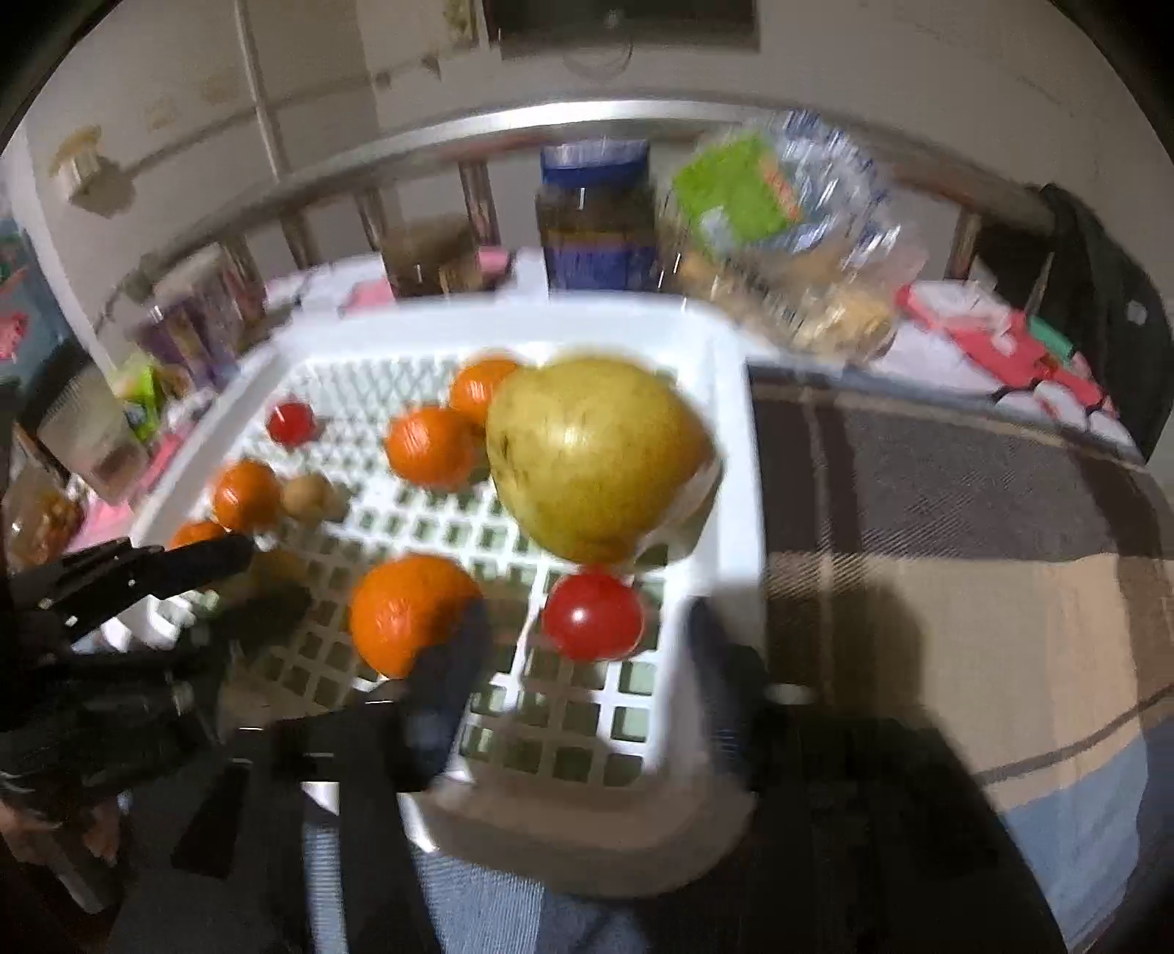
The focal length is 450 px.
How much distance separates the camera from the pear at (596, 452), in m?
0.110 metres
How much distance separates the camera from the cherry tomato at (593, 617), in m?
0.125 metres
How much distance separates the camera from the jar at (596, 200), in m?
0.204 metres
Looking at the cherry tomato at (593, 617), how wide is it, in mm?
30 millimetres
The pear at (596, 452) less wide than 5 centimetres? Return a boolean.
false
